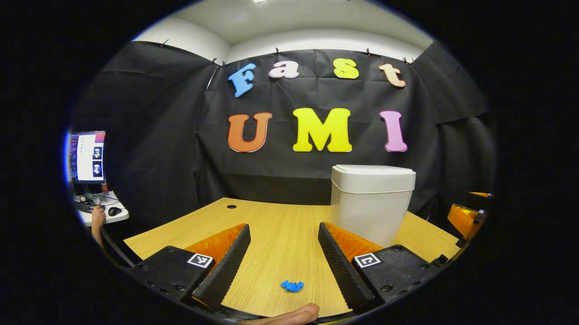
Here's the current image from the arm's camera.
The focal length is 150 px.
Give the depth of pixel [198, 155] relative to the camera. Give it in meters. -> 0.838 meters.
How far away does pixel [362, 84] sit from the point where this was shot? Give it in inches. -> 28.2 inches.
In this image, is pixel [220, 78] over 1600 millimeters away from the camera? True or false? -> False.
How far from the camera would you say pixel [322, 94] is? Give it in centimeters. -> 76.8 centimeters.
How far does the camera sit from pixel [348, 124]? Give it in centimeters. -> 74.2 centimeters.
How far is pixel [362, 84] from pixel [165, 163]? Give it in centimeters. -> 137.2 centimeters.
